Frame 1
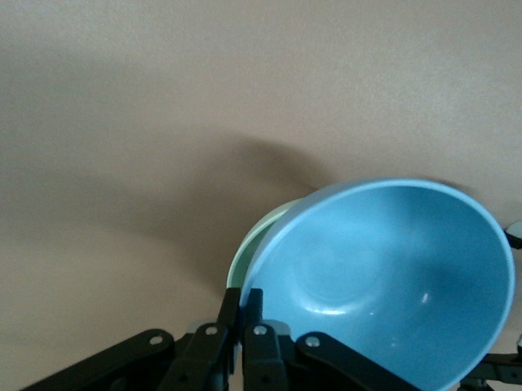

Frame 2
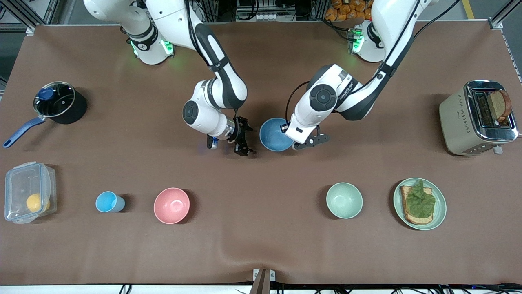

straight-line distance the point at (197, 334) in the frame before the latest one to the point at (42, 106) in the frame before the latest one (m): 0.204
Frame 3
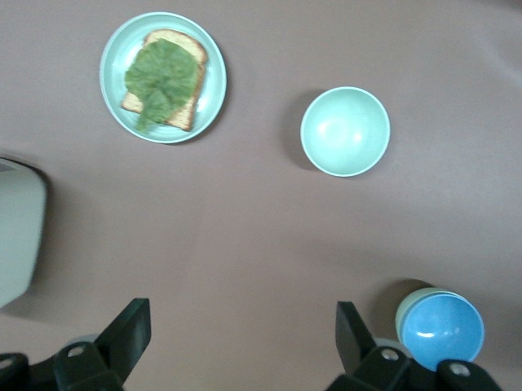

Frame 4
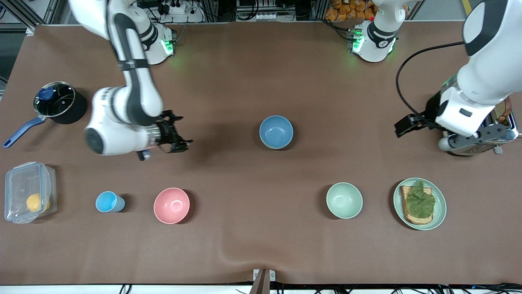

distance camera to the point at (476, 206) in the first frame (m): 0.137
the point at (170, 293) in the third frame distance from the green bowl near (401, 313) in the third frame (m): 0.414
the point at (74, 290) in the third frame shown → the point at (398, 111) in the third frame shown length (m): 0.664
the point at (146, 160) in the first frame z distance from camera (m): 0.238
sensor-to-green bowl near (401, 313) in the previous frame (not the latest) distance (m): 0.544
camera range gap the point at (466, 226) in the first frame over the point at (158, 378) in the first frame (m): 0.044
